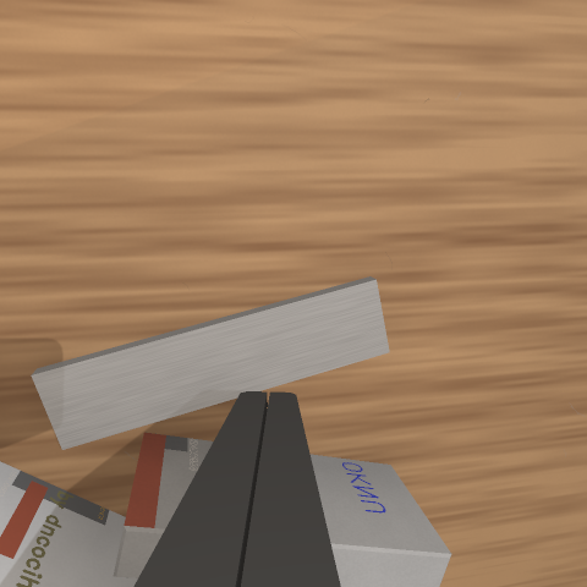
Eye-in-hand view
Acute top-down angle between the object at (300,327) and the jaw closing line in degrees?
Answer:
13 degrees
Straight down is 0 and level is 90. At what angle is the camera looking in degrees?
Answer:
18 degrees
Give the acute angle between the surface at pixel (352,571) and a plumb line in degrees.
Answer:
90 degrees
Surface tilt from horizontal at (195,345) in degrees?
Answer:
0 degrees
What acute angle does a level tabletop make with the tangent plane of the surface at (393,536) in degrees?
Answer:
90 degrees
